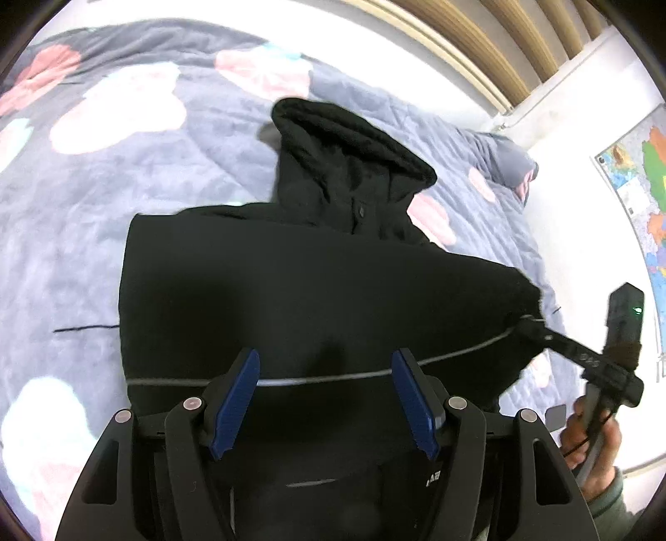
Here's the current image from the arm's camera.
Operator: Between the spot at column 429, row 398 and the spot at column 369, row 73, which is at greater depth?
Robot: The spot at column 369, row 73.
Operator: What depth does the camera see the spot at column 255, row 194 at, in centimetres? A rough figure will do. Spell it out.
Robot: Twenty-eight centimetres.
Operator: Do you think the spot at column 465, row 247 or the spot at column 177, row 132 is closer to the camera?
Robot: The spot at column 177, row 132.
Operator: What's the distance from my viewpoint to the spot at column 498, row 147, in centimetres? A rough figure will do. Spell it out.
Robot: Sixty-five centimetres.
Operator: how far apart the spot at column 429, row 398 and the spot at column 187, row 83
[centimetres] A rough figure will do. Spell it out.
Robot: Fifty centimetres.
